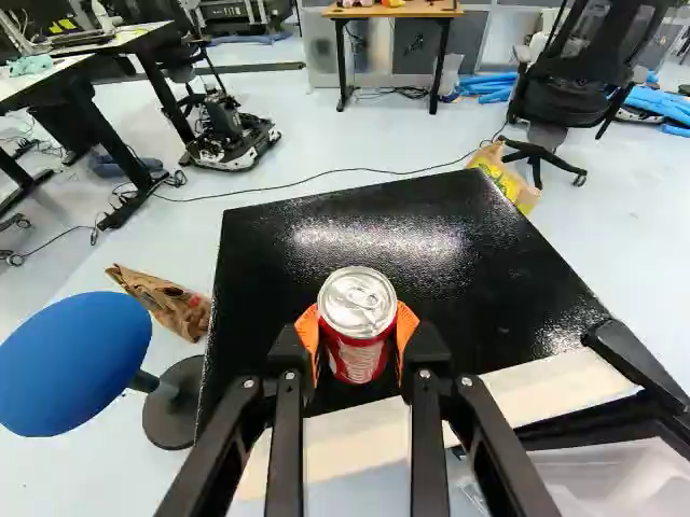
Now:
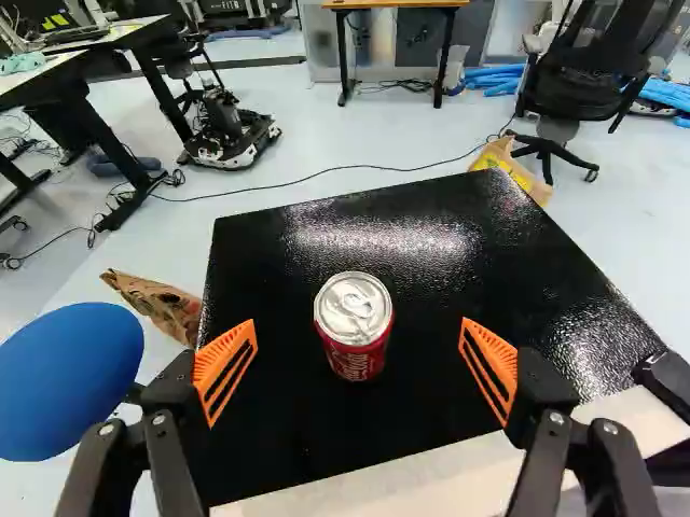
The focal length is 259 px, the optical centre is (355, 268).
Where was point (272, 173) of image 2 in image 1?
[272, 175]
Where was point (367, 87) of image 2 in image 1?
[365, 93]
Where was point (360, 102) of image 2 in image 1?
[358, 108]
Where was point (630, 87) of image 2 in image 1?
[615, 96]
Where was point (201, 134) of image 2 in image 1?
[202, 136]
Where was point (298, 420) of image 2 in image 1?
hidden
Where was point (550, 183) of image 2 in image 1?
[539, 187]
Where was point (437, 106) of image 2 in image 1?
[432, 112]
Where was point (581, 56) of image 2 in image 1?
[568, 66]
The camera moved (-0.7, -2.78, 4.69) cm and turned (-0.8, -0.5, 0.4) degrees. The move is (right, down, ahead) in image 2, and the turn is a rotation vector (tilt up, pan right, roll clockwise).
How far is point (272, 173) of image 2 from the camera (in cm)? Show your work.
Match in image 1: (272, 175)
Lens distortion: small
With the camera's turn undone = (272, 175) rotated by (0.8, 0.5, -0.4) degrees = (273, 172)
Disparity in x = 273 - 272 = 1 px, too small to triangulate
Estimated depth ≈ 182.6 cm
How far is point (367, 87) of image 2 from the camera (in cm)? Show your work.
Match in image 1: (365, 93)
Lens distortion: small
With the camera's turn undone = (365, 93) rotated by (0.8, 0.5, -0.4) degrees = (366, 88)
Disparity in x = 366 - 367 = -1 px, too small to triangulate
Estimated depth ≈ 262.3 cm
